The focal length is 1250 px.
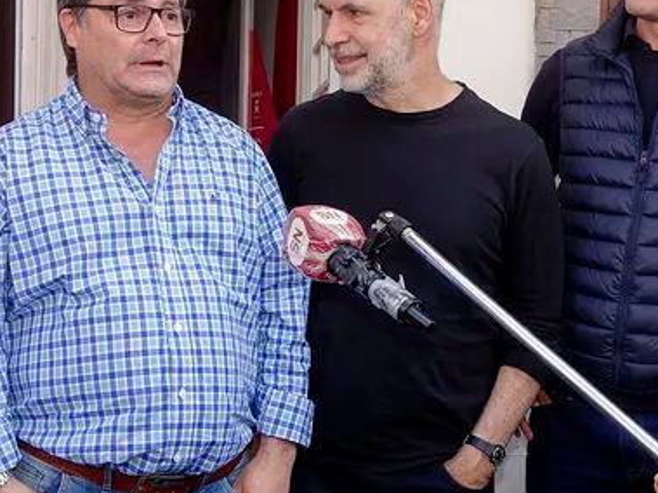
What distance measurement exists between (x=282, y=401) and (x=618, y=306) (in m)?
0.80

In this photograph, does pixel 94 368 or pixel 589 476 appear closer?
pixel 94 368

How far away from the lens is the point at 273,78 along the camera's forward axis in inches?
254

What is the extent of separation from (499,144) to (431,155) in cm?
15

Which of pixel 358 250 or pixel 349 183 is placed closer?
pixel 358 250

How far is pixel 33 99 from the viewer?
510 cm

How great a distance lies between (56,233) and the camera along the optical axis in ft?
7.78

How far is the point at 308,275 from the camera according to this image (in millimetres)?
2310

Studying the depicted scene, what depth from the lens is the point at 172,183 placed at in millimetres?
2486

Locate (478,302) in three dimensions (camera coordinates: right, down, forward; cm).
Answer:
(23, 9, 195)

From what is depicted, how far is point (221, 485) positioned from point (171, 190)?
605 millimetres

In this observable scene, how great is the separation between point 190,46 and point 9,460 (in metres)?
6.35

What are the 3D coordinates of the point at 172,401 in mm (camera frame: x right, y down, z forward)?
(-294, 292, 2349)

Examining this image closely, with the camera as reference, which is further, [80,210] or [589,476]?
[589,476]

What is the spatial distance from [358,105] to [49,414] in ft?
3.11

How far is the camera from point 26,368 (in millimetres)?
2382

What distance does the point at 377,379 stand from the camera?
2.63m

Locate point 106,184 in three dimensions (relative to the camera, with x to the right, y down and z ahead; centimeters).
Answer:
(-43, -12, 242)

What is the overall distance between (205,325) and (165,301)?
9cm

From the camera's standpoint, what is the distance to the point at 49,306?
2.38 metres

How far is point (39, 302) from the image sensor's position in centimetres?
240
